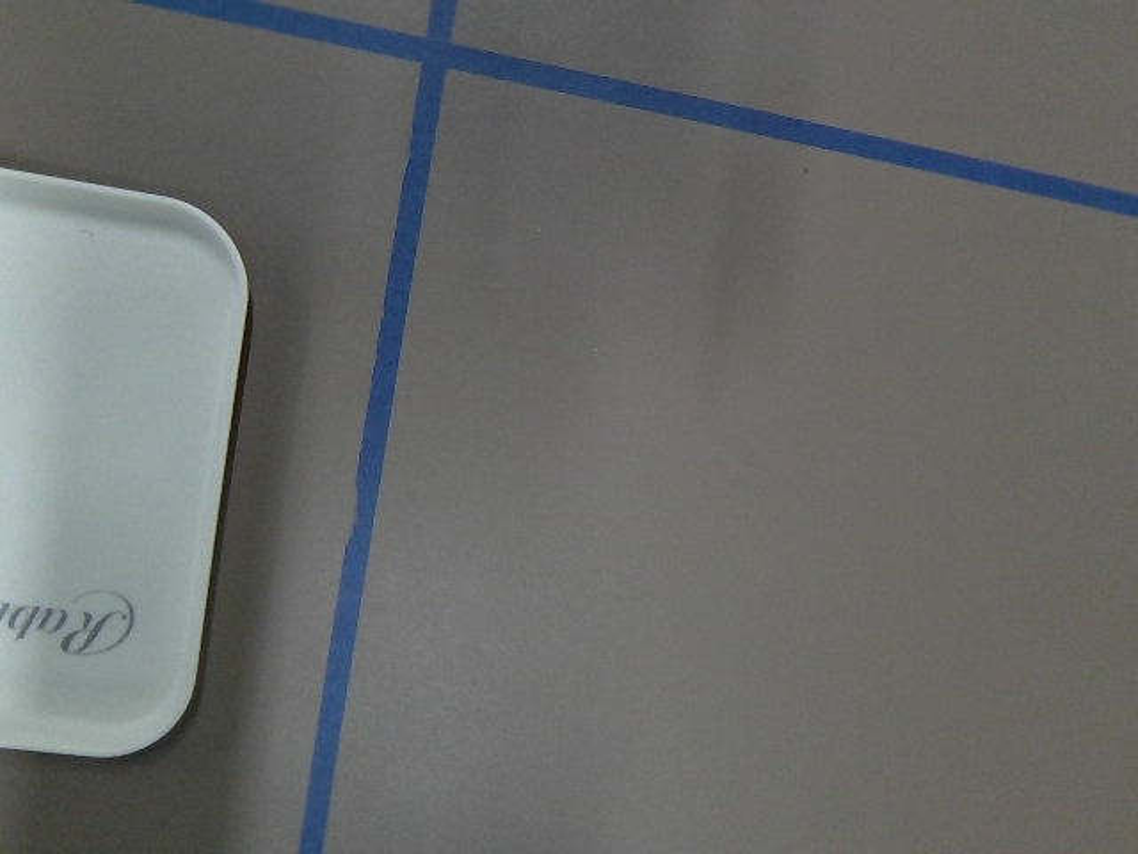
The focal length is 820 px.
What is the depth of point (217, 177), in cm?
32.3
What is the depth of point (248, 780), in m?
0.342
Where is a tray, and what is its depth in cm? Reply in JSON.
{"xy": [107, 445], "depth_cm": 32.3}
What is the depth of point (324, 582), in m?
0.341
